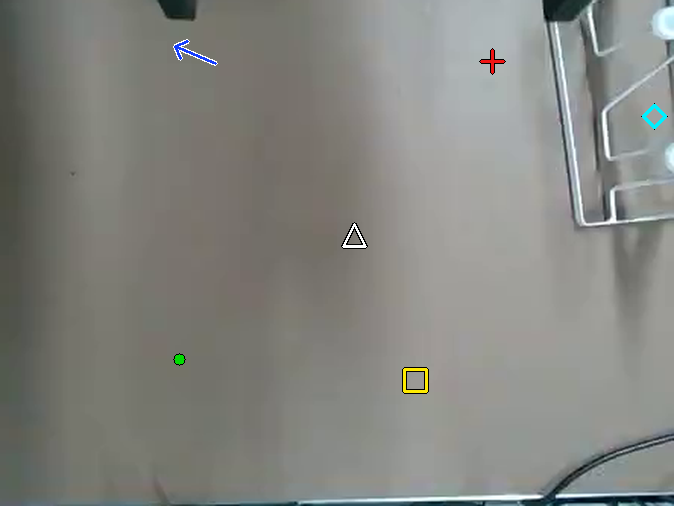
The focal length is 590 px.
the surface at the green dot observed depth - 20.9 inches
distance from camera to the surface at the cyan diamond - 19.2 inches
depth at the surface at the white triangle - 20.2 inches
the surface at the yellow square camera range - 20.4 inches
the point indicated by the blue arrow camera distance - 20.2 inches
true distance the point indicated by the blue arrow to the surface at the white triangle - 9.1 inches
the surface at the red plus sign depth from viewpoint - 19.5 inches
